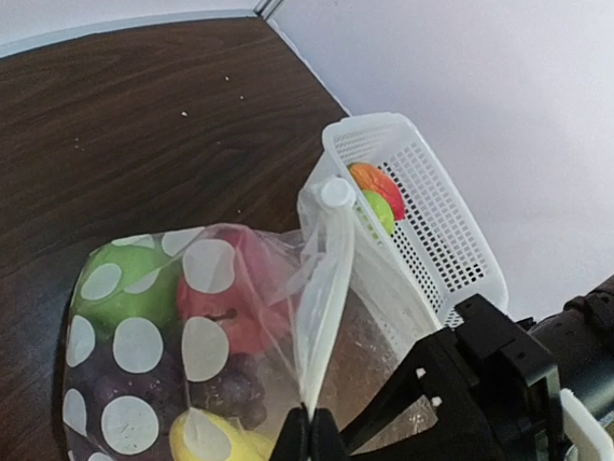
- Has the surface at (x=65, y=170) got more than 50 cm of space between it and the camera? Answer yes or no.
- No
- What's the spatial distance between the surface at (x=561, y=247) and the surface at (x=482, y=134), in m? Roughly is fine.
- 0.27 m
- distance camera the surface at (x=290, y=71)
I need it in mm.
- 589 mm
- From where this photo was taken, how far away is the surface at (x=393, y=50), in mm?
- 586 mm
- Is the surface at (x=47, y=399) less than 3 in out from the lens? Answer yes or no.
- No
